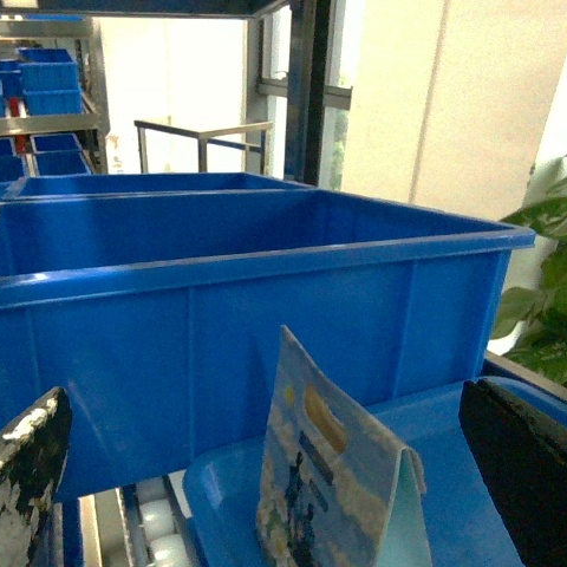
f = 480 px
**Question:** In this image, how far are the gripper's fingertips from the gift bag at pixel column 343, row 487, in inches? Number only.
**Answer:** 5.4

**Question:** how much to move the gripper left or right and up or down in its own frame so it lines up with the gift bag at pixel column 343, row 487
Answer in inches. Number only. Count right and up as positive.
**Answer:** (1.7, -4.4)

